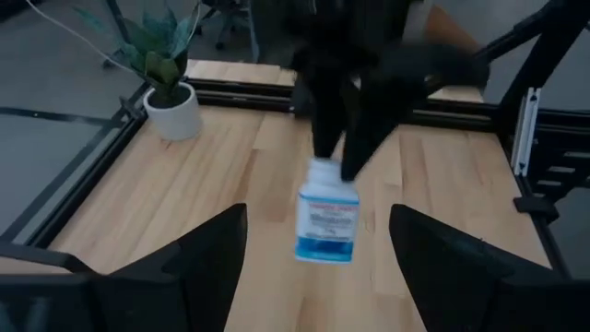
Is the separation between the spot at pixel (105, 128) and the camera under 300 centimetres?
Yes.
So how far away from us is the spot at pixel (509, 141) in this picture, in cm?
57.5 centimetres.
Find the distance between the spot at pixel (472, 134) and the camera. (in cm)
59.8 centimetres.
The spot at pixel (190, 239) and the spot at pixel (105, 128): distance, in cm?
218.3 centimetres.
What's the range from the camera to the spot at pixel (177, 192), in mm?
509 millimetres.
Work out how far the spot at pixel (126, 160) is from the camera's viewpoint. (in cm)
55.9 centimetres.
